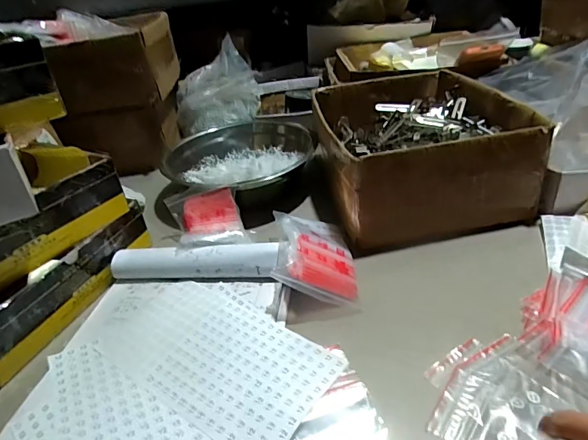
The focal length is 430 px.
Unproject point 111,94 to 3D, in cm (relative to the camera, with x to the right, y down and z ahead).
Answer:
(-31.7, -21.8, 74.9)

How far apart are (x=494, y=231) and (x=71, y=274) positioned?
1.675ft

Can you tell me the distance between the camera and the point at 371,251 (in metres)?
0.54

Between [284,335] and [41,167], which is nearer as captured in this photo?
[284,335]

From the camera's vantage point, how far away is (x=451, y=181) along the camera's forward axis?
1.691 feet

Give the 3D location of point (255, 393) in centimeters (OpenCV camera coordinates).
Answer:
(-3.3, 14.9, 37.0)

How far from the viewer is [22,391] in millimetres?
412

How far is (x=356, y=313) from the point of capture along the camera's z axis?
1.497 ft

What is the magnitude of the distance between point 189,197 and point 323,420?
1.159 ft

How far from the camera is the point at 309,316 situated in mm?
461

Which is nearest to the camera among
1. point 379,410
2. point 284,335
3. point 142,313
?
point 379,410

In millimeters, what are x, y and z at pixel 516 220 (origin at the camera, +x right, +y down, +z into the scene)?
(284, 0, 551)

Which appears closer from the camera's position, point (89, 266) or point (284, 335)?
point (284, 335)

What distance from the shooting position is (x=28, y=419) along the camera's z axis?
379 mm

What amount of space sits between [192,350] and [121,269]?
0.551 ft

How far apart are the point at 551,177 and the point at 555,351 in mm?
241

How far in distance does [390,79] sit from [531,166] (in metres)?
0.31

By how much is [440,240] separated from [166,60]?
1.924 ft

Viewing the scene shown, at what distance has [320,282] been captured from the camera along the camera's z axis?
455mm

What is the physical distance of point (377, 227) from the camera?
20.75 inches

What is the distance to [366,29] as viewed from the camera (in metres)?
0.92

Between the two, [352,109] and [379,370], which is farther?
[352,109]

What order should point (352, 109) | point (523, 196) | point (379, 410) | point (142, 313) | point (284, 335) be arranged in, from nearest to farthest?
point (379, 410) < point (284, 335) < point (142, 313) < point (523, 196) < point (352, 109)
